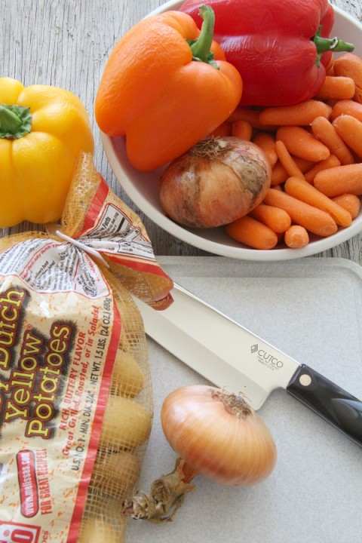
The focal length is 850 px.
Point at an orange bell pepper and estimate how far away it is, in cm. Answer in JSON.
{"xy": [166, 87], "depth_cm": 58.4}
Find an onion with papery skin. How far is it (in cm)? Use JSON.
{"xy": [207, 448], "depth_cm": 54.8}
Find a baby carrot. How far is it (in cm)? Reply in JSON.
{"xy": [302, 213], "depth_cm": 62.7}
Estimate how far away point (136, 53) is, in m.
0.581
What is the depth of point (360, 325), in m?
0.647
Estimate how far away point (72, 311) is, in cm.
55.4
